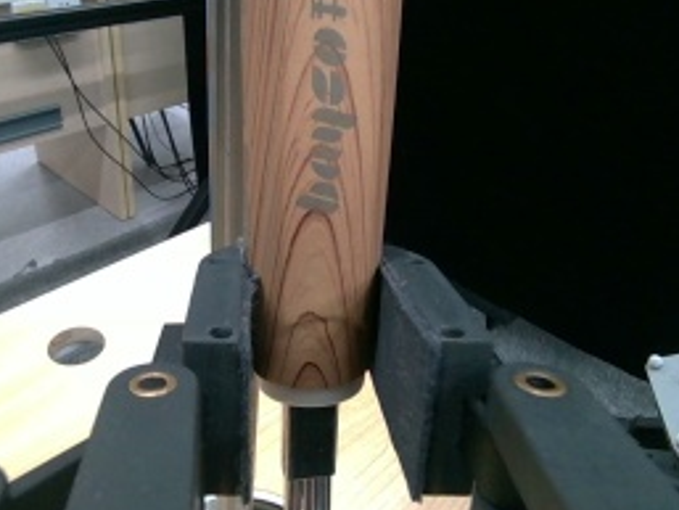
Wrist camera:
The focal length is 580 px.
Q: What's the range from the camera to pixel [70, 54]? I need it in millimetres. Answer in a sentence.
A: The distance between the lens and pixel [70, 54] is 1347 mm.
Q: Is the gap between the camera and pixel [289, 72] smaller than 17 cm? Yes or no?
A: yes
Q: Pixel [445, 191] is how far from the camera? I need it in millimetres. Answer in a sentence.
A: Seen from the camera, pixel [445, 191] lies at a depth of 1344 mm.
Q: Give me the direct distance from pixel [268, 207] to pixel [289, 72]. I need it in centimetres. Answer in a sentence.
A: Pixel [268, 207] and pixel [289, 72] are 2.1 cm apart.
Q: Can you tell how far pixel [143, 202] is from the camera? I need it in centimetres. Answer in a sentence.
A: Seen from the camera, pixel [143, 202] lies at a depth of 178.3 cm.
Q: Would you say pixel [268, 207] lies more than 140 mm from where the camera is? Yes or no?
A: no
